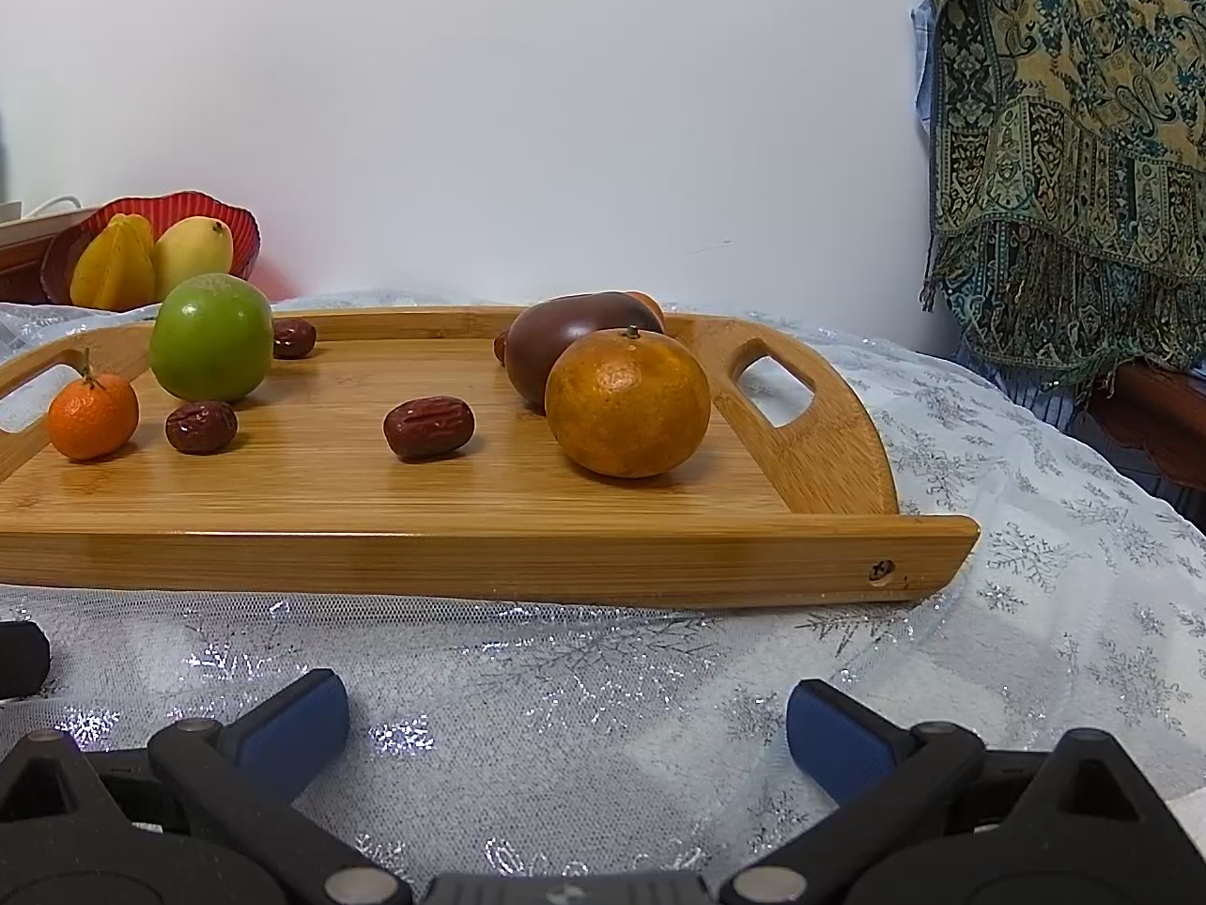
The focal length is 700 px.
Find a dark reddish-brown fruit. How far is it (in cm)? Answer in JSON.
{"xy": [548, 326], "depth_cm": 26.6}
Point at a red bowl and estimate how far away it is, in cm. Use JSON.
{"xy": [245, 237], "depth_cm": 57.9}
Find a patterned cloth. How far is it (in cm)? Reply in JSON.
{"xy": [1105, 131], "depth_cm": 50.6}
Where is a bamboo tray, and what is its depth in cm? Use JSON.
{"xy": [495, 525], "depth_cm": 16.8}
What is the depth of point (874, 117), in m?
0.62
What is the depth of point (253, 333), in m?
0.27
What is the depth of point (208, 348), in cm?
25.4
